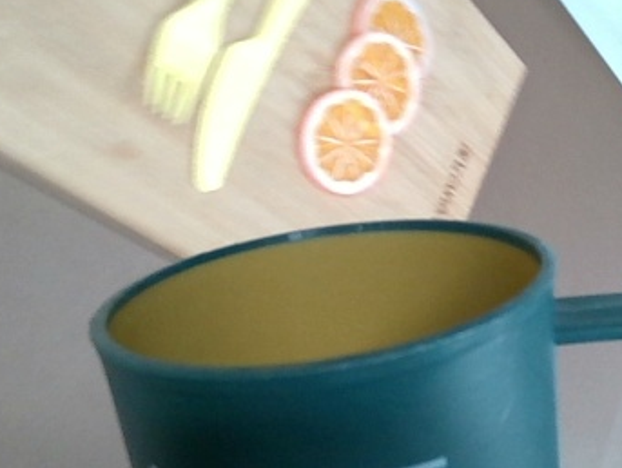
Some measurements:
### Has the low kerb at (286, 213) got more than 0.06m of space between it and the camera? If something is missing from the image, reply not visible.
not visible

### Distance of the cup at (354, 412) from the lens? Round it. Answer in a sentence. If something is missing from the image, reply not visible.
Seen from the camera, the cup at (354, 412) lies at a depth of 0.09m.

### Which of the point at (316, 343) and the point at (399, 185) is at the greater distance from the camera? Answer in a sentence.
From the camera's viewpoint, the farther of the point at (316, 343) and the point at (399, 185) is the point at (399, 185).

